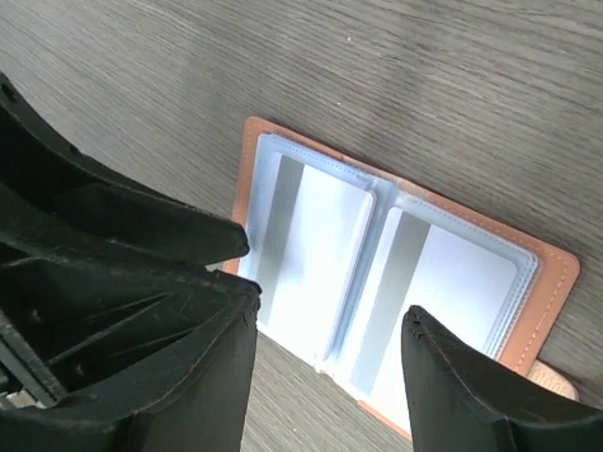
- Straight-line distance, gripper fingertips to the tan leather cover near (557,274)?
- 7.9 centimeters
